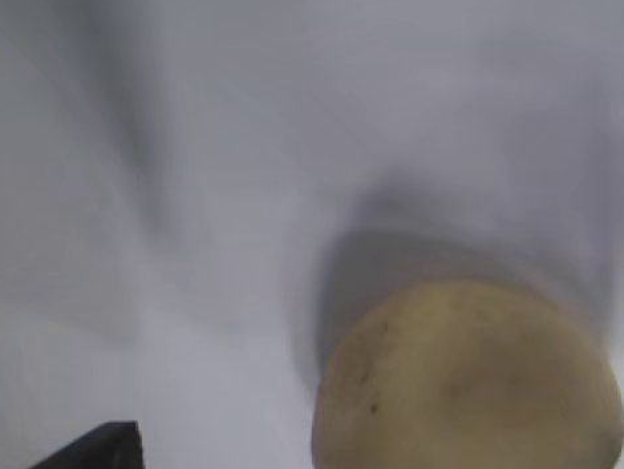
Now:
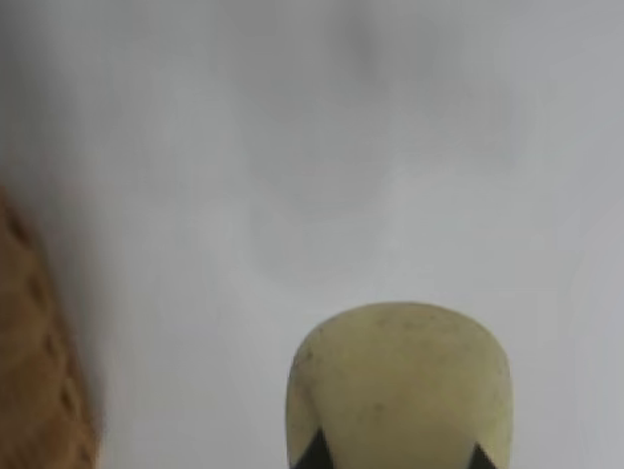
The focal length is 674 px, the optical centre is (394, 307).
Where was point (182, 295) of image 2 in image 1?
[29, 327]
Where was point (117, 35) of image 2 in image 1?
out of view
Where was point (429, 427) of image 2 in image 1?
moved
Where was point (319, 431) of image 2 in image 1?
on the gripper
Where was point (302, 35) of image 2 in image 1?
out of view
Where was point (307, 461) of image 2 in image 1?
on the gripper
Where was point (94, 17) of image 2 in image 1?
out of view
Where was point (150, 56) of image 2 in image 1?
out of view
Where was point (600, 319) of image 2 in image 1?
out of view
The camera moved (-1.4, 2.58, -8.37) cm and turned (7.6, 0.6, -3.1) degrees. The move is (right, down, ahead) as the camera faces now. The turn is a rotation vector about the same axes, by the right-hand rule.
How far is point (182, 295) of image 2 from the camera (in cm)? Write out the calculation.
In image 1: (29, 327)
Lens distortion: small
With the camera's turn undone = (29, 327) rotated by (-7.6, -0.6, 3.1) degrees = (13, 397)
Parallax in x = 13 - 182 = -169 px
Pixels from centre = 13 - 394 = -381 px
Depth = (focal length × move right - pixels from centre × move ahead) / parallax = (674 × (-1.4) - (-381) × (-8.37)) / (-169) = (-943.6 - 3188.97) / (-169) = -4132.57 / (-169) = 24.5 cm
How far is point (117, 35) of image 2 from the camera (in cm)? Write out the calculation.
In image 1: out of view, so can't triangulate
Depth by eye ≈ 21.5 cm
